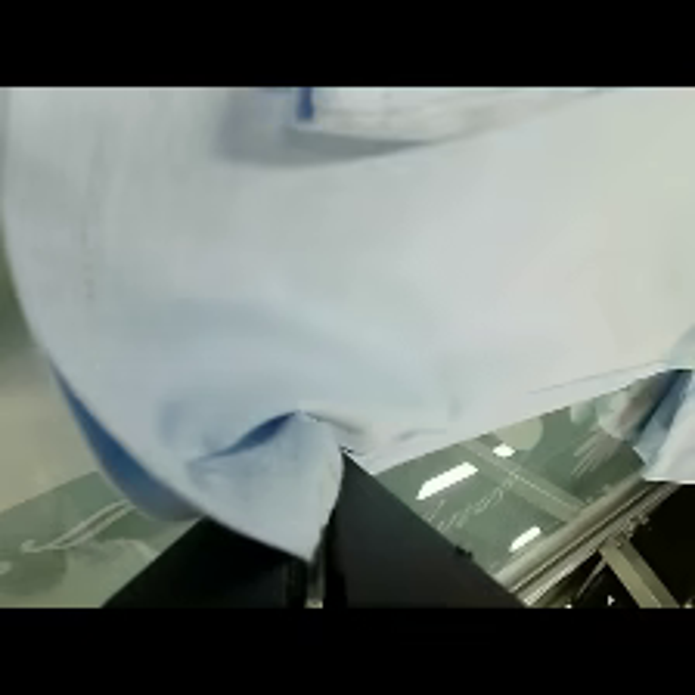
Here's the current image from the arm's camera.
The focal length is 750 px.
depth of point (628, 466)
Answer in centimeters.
55.7 centimeters
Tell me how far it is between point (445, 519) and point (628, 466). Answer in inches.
10.0 inches
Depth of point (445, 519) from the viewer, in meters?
0.366 meters
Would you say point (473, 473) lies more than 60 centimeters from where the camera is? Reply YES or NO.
NO
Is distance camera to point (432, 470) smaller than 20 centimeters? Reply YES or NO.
NO
